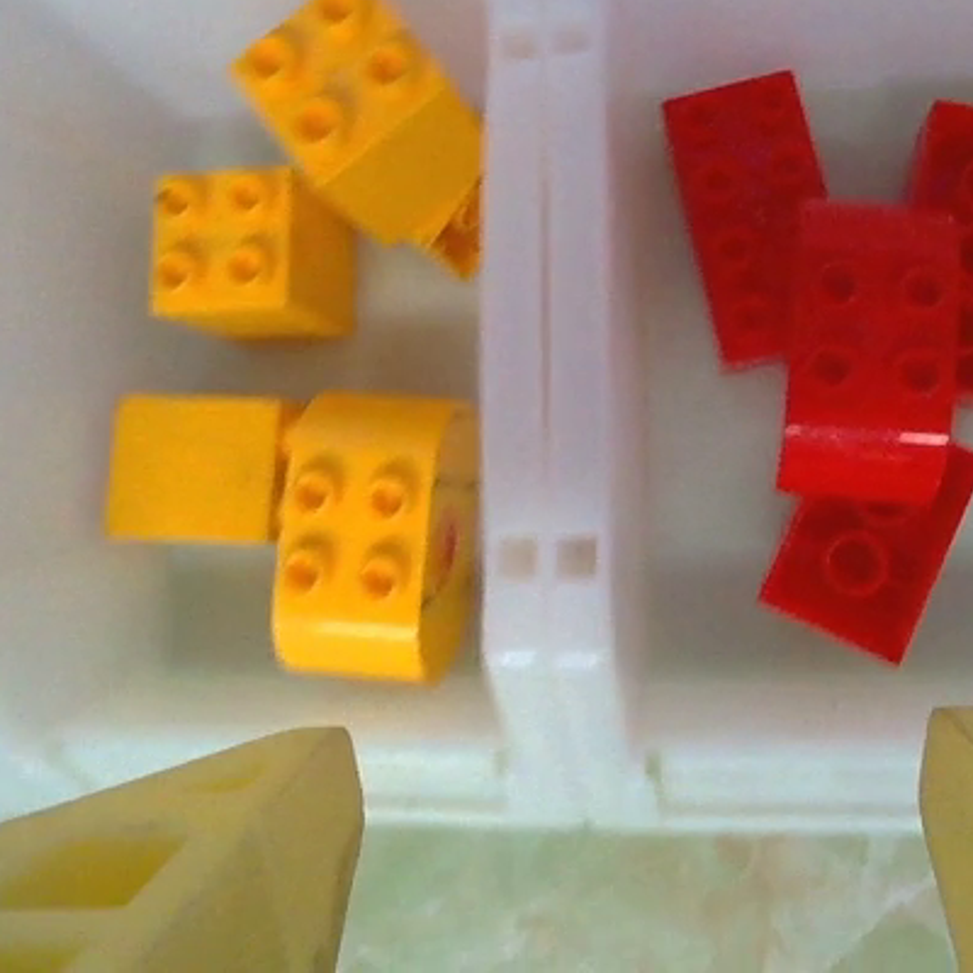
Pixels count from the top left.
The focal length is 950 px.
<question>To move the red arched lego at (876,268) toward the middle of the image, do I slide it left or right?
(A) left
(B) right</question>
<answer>(A) left</answer>
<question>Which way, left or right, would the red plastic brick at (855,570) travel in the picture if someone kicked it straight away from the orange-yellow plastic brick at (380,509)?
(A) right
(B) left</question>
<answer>(A) right</answer>
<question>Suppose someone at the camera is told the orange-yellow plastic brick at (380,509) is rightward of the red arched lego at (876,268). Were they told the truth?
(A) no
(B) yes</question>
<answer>(A) no</answer>
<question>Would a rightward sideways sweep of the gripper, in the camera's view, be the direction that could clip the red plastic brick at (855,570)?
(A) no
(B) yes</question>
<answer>(B) yes</answer>
